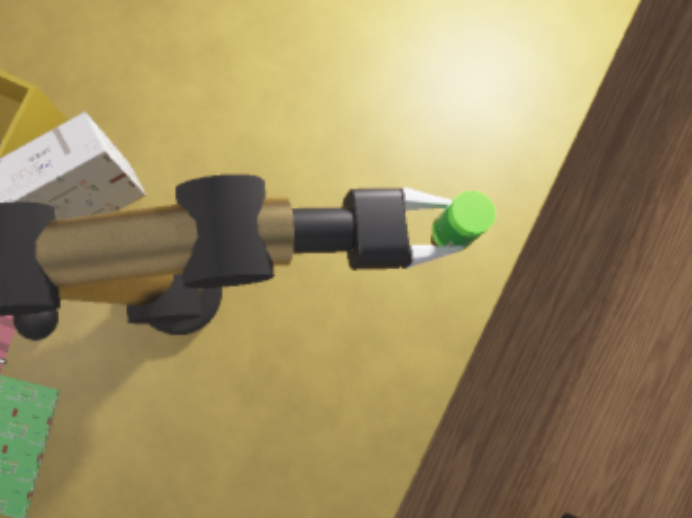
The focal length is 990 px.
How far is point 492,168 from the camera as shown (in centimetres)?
149.9

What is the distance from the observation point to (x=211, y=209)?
1.02 m

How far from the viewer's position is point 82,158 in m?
1.20

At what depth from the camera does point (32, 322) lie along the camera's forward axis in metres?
1.39

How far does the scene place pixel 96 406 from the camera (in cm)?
144.0

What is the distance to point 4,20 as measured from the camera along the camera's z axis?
1519mm

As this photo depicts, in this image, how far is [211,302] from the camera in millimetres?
1429

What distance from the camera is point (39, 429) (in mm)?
1419
